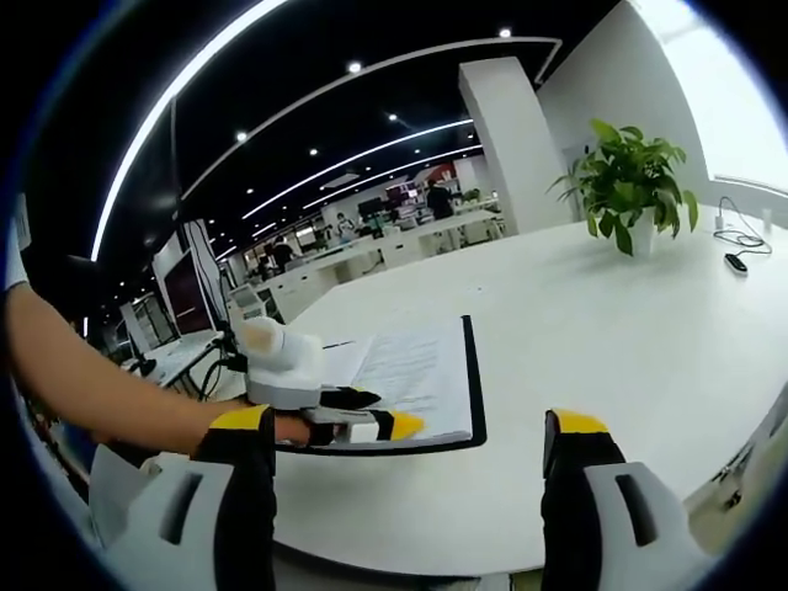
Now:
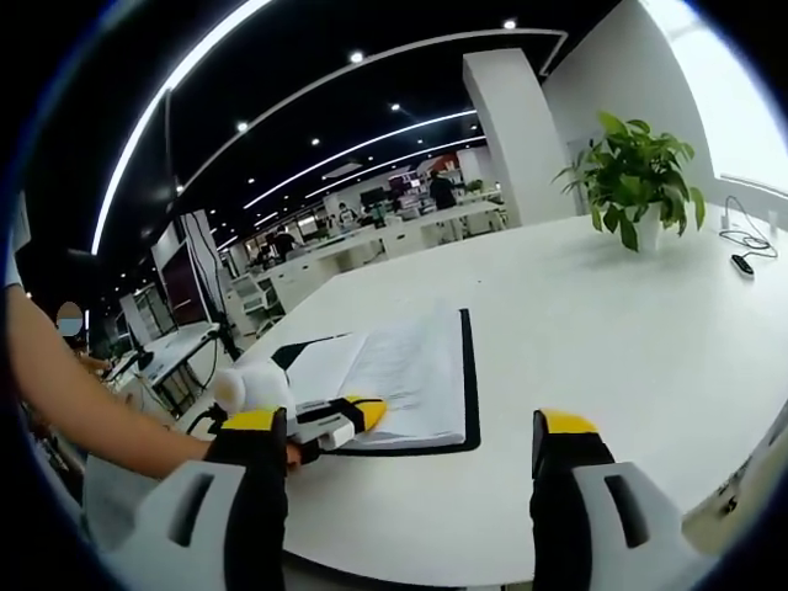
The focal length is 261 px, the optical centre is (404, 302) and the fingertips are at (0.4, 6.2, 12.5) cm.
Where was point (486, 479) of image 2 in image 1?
[494, 474]
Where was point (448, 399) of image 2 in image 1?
[454, 400]
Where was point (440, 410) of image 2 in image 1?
[446, 411]
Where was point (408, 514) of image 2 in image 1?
[419, 508]
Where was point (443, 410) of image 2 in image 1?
[450, 410]
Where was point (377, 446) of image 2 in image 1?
[386, 445]
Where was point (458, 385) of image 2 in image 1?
[463, 387]
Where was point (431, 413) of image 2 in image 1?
[438, 413]
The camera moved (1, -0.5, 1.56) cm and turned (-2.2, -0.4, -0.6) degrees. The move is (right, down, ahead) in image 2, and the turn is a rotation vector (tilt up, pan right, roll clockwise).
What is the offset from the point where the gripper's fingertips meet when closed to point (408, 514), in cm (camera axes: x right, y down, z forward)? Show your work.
Same point in image 1: (419, 508)
Lens distortion: too large to triangulate
Estimated depth ≈ 17.4 cm
Right of the camera ≈ 0.3 cm
Down from the camera ≈ 18.8 cm
From the fingertips = (right, down, depth) - fingertips = (0.3, 18.8, 17.4) - (0.4, 6.2, 12.5) = (-0.1, 12.6, 4.9) cm
Would the fingertips close on that exact spot? no
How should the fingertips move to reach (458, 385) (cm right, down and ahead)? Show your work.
Same point in image 1: (463, 387)
Lens distortion: small
With the camera's turn undone = (463, 387) rotated by (2.2, 0.4, 0.6) degrees = (463, 377)
Disparity in y = 377 - 385 = -8 px, too small to triangulate
Estimated depth ≈ 30.2 cm
Right of the camera ≈ 6.6 cm
Down from the camera ≈ 10.2 cm
From the fingertips = (right, down, depth) - fingertips = (6.6, 10.2, 30.2) - (0.4, 6.2, 12.5) = (6.2, 4.0, 17.7) cm
Would the fingertips close on that exact spot? no
